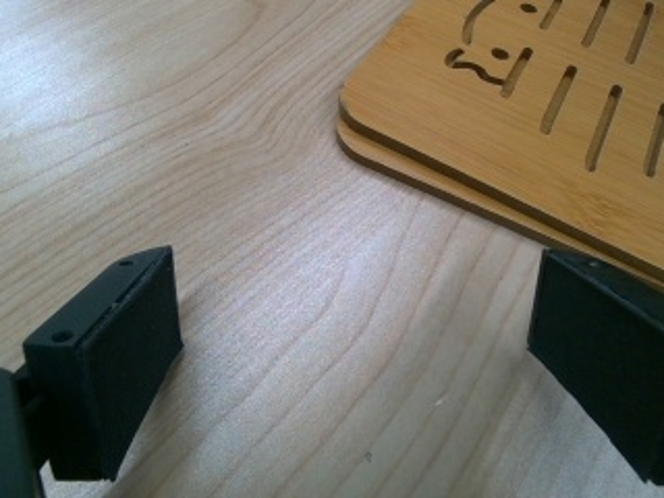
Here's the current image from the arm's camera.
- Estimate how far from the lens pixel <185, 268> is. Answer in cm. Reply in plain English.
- Pixel <185, 268> lies at roughly 10.9 cm from the camera.
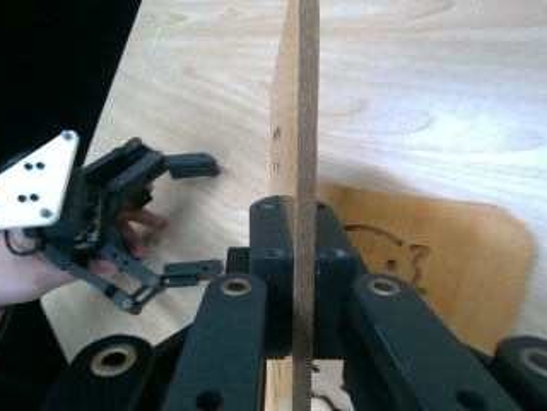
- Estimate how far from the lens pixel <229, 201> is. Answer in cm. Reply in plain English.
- Pixel <229, 201> lies at roughly 28.8 cm from the camera.
